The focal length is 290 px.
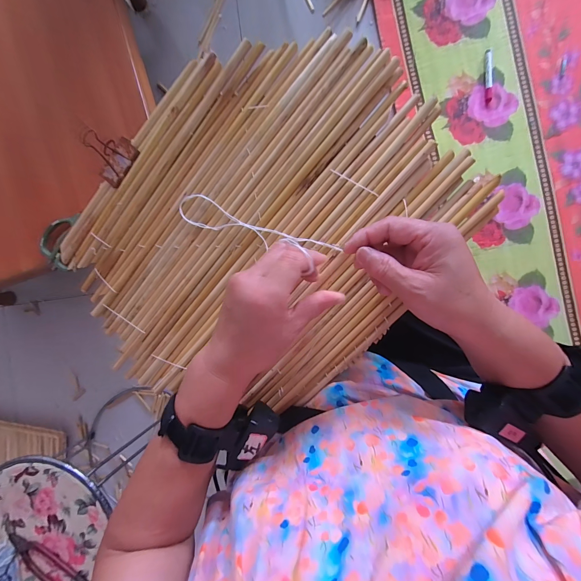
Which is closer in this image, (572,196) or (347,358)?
(347,358)

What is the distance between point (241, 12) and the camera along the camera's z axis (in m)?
0.731

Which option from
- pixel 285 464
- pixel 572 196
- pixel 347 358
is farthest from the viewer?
pixel 572 196

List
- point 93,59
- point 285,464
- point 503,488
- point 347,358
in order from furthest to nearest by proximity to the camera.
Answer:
point 93,59
point 347,358
point 285,464
point 503,488

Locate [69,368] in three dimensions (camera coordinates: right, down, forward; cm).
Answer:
(-62.2, 22.2, 80.9)

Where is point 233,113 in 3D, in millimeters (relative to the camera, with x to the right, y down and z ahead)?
(-59, -180, 303)

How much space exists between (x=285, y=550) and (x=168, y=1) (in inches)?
44.75

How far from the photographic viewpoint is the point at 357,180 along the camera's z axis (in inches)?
11.59

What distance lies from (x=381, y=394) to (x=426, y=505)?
0.131 meters

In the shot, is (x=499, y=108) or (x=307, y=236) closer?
(x=307, y=236)

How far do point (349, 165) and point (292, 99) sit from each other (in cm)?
8.6

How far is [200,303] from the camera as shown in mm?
335

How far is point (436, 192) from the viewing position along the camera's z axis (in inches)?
11.06

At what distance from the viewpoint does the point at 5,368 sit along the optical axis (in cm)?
82.7

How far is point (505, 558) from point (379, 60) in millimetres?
372

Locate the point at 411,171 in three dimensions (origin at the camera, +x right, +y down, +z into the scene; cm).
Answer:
(11.4, -11.2, 28.1)

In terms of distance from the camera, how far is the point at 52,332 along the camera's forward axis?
2.663 feet

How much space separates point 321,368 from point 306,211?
6.71 inches

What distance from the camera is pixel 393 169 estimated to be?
286mm

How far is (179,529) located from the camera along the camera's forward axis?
26.6cm

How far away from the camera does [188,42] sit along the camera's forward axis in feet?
2.765

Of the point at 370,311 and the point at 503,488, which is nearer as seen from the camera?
the point at 503,488

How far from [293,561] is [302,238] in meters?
0.259
